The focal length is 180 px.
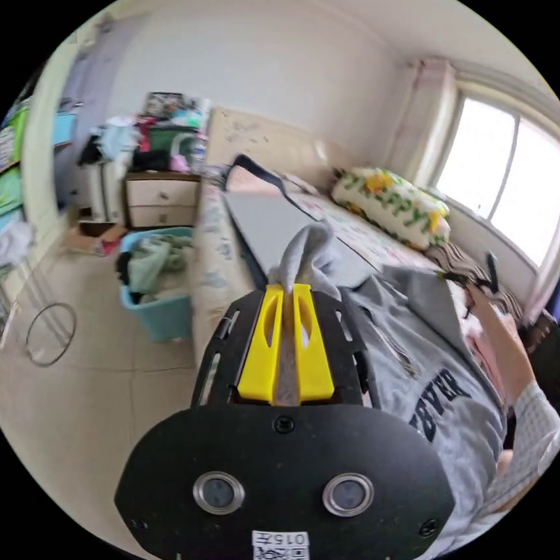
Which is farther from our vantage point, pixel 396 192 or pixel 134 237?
pixel 396 192

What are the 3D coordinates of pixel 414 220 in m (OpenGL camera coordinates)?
(1.031, 0.463, -1.141)

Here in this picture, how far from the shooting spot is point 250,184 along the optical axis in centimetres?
116.8

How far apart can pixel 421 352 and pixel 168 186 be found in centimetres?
162.3

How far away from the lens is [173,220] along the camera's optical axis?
4.079ft

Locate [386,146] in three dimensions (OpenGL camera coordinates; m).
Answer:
(1.276, 1.633, -1.657)

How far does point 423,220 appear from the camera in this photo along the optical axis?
1.093m

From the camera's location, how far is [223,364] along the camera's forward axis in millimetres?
70

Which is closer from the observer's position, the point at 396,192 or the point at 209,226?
the point at 209,226

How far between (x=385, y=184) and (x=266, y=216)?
1.190m

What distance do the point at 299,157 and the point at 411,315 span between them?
6.215 feet

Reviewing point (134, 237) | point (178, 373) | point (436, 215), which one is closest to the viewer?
point (178, 373)

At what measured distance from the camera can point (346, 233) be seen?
39.09 inches

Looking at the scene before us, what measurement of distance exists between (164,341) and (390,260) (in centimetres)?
116.5

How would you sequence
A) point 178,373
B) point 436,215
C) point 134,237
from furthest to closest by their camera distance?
point 436,215 → point 134,237 → point 178,373

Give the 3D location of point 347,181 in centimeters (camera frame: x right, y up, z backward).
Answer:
(62.4, 92.2, -150.5)

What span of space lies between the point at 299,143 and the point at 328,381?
7.066ft

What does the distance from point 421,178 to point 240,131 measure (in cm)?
192.1

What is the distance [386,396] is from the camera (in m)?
0.251

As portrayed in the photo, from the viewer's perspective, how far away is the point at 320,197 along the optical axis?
1.658 metres

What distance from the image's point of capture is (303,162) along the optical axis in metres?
1.750

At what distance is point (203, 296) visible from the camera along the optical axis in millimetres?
407

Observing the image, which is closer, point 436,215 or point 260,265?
point 260,265
